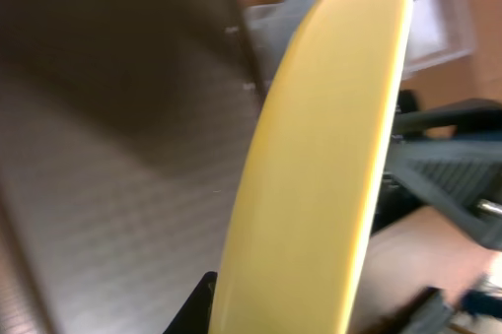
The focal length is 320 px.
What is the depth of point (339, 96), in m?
0.065
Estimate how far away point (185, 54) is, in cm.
34.8
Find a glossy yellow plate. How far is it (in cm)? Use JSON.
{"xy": [297, 241], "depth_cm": 5.9}
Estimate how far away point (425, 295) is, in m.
0.546
